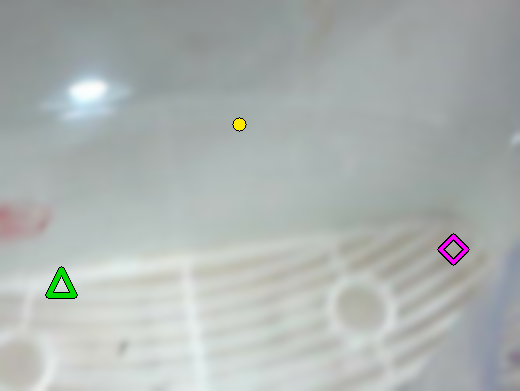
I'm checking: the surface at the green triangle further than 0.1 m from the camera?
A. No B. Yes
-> B
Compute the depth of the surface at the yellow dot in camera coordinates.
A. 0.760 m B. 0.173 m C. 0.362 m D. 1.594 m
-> B
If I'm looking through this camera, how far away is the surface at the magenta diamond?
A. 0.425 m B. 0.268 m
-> B
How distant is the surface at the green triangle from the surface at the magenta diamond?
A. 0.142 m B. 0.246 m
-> A
